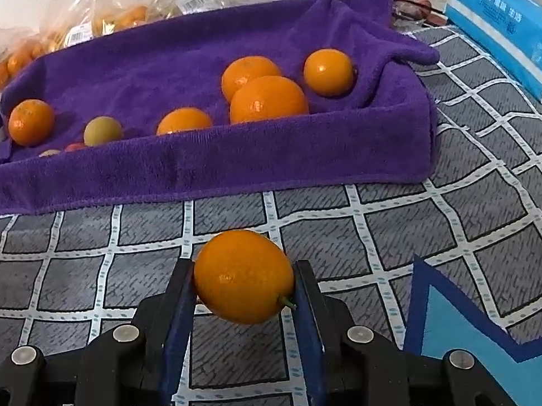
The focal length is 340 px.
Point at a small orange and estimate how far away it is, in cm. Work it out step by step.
Pixel: (241, 70)
Edge pixels: (221, 87), (270, 60)
Size in the image = sqrt((270 - 221)^2 + (87 - 60)^2) = 56 px
Actual size ≈ 3.6 cm
Distance = focal length * actual size / size in the image = 340 * 3.6 / 56 = 21.9 cm
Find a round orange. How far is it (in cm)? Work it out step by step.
Pixel: (265, 98)
Edge pixels: (231, 102), (303, 92)
Size in the image = sqrt((303 - 231)^2 + (102 - 92)^2) = 73 px
Actual size ≈ 3.8 cm
Distance = focal length * actual size / size in the image = 340 * 3.8 / 73 = 17.7 cm
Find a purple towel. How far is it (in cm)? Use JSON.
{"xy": [374, 133], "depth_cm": 15.4}
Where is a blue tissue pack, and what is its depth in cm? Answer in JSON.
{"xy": [498, 25], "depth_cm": 20.5}
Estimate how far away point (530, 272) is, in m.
0.11
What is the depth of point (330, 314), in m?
0.09
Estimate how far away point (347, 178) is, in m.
0.17
